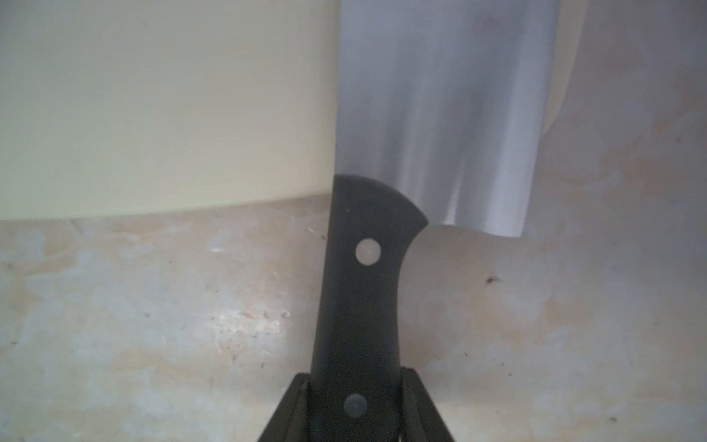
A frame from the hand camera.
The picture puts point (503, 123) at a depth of 3.1 in.
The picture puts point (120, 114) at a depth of 3.2 in.
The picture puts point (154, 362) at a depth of 4.0 in.
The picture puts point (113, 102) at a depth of 3.2 in.
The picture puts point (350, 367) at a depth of 2.9 in.
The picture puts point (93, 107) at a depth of 3.2 in.
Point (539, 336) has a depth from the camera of 3.9 in.
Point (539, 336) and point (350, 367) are 3.2 in apart.
